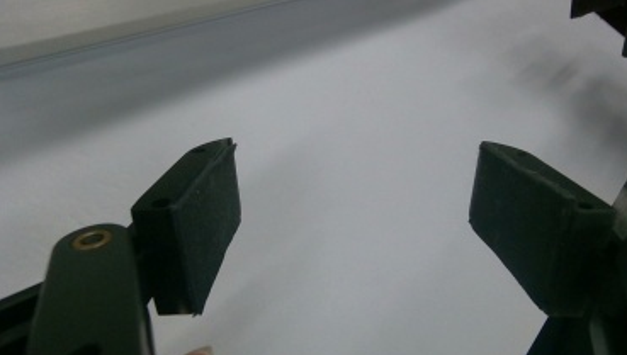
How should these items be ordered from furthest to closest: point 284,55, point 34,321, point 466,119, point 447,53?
1. point 447,53
2. point 466,119
3. point 284,55
4. point 34,321

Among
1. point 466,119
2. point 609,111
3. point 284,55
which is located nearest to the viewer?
point 284,55

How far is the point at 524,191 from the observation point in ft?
0.276

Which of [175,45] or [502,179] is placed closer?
[502,179]

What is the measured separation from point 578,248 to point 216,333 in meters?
0.137

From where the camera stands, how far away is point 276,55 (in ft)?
0.808

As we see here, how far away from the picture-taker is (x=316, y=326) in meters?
0.170

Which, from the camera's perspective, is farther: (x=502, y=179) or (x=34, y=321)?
(x=502, y=179)

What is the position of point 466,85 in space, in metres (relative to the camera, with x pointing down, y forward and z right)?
(-0.076, 0.298, 0.127)

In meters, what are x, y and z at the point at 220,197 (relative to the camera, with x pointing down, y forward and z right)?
(0.005, 0.096, -0.024)

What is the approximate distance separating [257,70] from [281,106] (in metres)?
0.030

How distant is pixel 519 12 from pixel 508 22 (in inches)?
1.47

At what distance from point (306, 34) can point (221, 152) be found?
193 millimetres

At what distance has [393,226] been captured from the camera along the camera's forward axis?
0.210m

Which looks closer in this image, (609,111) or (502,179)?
(502,179)

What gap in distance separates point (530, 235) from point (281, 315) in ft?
0.387

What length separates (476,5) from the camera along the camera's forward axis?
1.210 feet

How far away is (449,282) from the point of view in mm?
203

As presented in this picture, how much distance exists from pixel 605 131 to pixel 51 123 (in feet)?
1.407

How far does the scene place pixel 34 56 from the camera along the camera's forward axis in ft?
0.614

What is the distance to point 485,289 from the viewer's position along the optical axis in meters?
0.207

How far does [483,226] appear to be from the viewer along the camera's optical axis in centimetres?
10.1

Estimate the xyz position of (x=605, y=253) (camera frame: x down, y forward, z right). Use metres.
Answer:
(0.016, 0.072, 0.060)
